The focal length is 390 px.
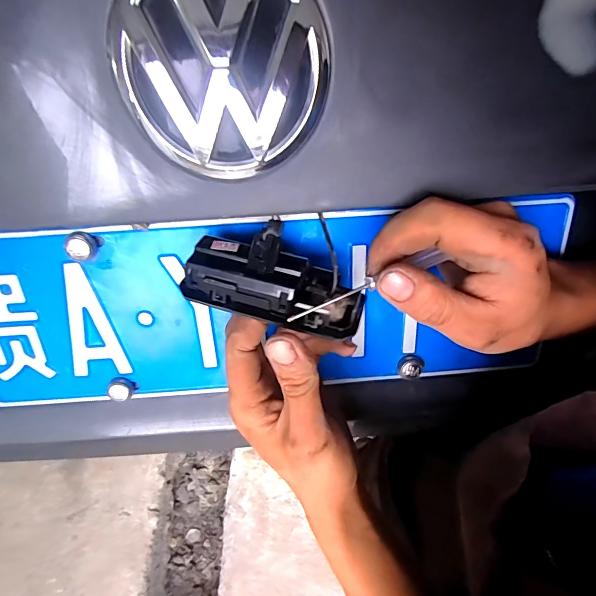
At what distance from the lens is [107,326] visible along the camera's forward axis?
0.927ft

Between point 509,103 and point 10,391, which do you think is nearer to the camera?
point 509,103

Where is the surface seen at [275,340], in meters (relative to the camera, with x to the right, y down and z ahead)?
(-0.012, 0.022, 0.204)

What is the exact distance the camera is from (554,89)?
0.571 ft

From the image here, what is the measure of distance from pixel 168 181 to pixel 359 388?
21.4cm

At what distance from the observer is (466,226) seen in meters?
0.17

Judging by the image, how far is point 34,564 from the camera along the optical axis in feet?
3.91

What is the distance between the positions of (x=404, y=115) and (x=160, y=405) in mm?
262

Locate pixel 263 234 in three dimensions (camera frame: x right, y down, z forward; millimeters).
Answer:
(-20, -36, 219)

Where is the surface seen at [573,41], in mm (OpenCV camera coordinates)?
(118, -110, 168)

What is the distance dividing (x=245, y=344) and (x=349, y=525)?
5.01 inches

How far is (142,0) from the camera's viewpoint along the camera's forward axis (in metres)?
0.15

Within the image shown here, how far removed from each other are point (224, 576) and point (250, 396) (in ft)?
4.25

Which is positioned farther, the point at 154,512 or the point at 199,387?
the point at 154,512

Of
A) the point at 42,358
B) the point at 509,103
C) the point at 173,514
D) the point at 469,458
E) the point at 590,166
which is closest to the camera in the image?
the point at 509,103

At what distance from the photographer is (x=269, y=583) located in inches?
47.38

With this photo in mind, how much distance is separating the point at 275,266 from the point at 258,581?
1.33m

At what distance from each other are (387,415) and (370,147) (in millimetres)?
229

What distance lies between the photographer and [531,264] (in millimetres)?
179

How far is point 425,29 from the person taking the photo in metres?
0.16

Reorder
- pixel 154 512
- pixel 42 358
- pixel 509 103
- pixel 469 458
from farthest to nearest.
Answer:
pixel 154 512, pixel 42 358, pixel 469 458, pixel 509 103

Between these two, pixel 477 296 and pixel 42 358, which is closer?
pixel 477 296

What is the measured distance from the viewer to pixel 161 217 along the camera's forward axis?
19.2cm
